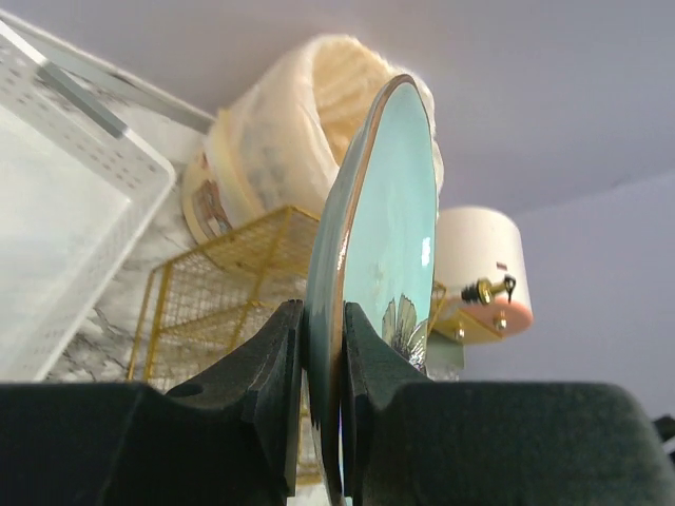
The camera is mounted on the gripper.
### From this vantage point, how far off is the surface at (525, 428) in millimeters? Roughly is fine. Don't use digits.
Thirty-two millimetres

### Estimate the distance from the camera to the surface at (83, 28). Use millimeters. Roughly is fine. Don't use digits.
Four hundred forty-nine millimetres

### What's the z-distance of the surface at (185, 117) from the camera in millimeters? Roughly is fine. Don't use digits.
Five hundred sixty-one millimetres

